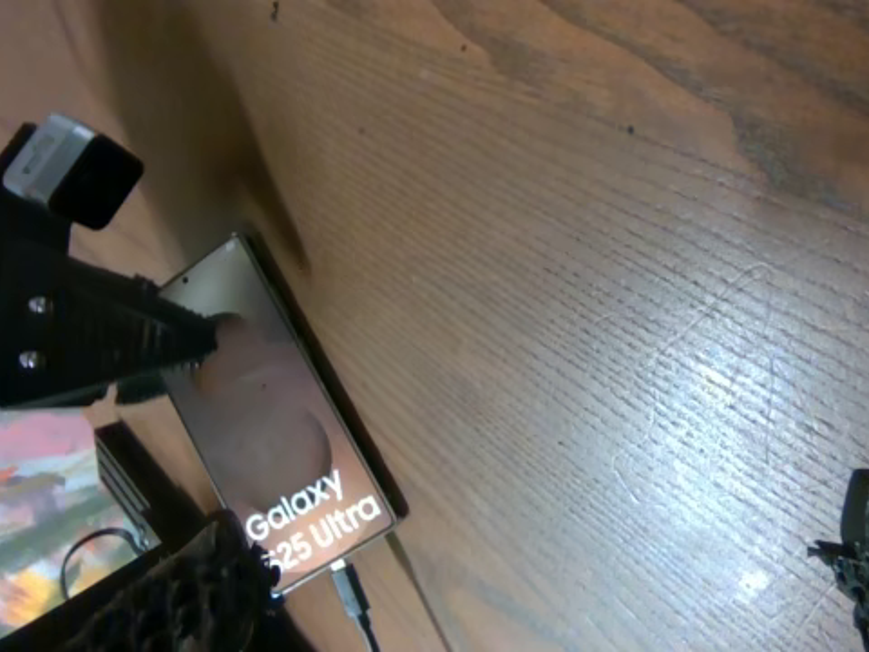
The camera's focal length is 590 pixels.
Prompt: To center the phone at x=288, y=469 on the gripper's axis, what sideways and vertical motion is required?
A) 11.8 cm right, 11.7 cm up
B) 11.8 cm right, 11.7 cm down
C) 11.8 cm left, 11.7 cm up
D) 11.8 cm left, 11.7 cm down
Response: D

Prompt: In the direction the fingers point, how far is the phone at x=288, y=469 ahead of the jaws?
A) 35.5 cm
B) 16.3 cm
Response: B

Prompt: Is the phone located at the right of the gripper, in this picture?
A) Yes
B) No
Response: B

